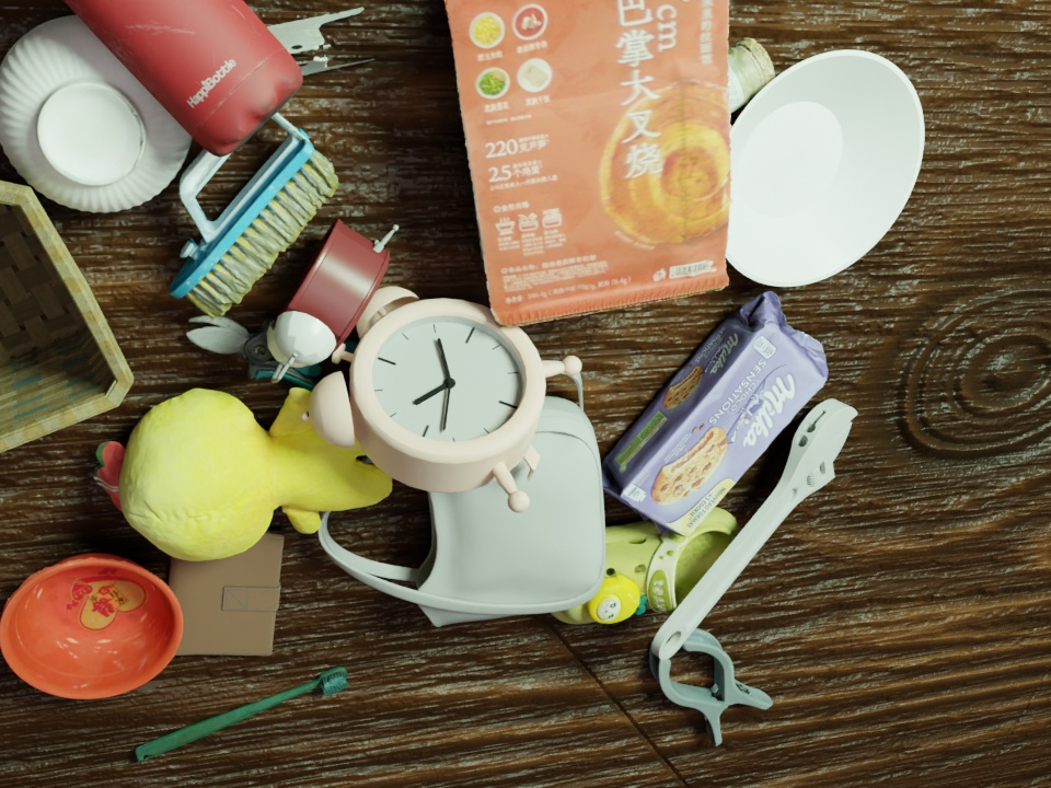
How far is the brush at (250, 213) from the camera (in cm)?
64.6
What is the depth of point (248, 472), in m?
0.669
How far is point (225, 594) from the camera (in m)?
0.797
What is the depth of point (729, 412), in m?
0.789
